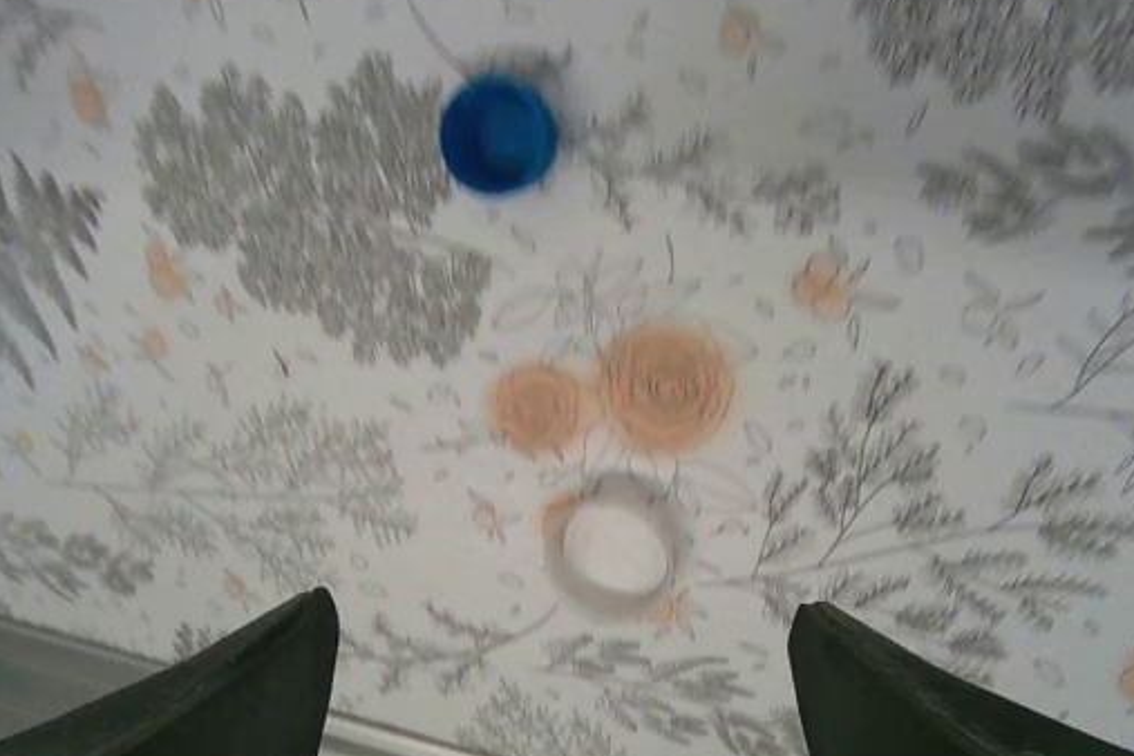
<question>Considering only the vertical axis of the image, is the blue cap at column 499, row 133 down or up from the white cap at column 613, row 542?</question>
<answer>Up</answer>
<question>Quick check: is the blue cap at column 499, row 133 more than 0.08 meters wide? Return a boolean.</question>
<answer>False</answer>
